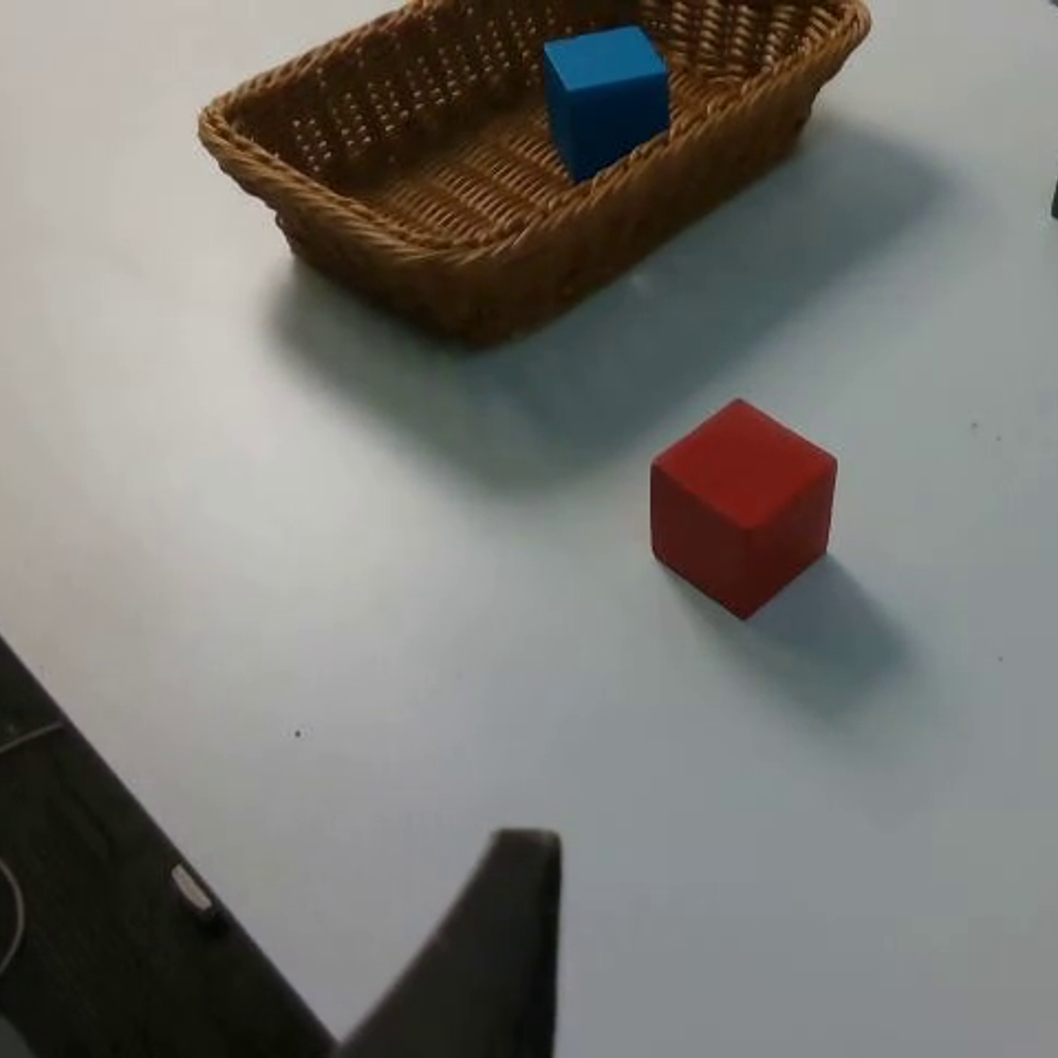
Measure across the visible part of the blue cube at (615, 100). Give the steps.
True span: about 5.9 cm
Endpoints: (550, 114), (669, 90)
Span in pixels = sqrt((669 - 550)^2 + (114 - 90)^2) = 121 px
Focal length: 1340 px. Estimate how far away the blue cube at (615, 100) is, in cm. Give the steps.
Depth = focal length * true span / span in pixels = 1340 * 5.9 / 121 = 65.3 cm
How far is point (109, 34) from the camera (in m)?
0.818
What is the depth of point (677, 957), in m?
0.412
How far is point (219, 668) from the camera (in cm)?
49.4
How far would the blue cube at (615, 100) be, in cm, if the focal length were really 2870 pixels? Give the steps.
Depth = focal length * true span / span in pixels = 2870 * 5.9 / 121 = 139.9 cm
